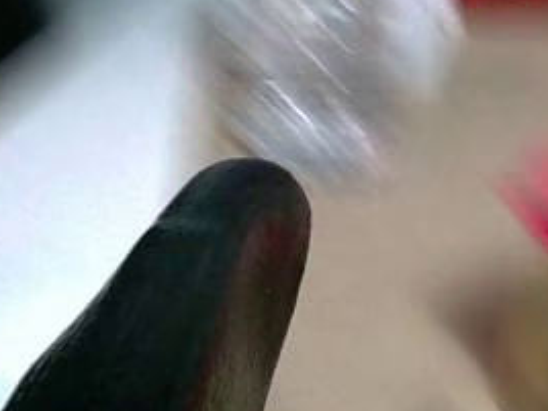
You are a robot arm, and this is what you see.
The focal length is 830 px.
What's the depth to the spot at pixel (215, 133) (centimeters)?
Roughly 32.6 centimeters from the viewpoint.
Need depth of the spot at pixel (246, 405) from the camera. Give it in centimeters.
Approximately 8.2 centimeters.
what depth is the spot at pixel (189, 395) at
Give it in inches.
I'd estimate 2.5 inches.
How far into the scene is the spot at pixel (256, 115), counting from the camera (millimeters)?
I'd say 296 millimeters.
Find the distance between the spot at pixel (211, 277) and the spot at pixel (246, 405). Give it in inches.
I get 0.6 inches.
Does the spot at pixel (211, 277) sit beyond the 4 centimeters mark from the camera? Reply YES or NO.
YES
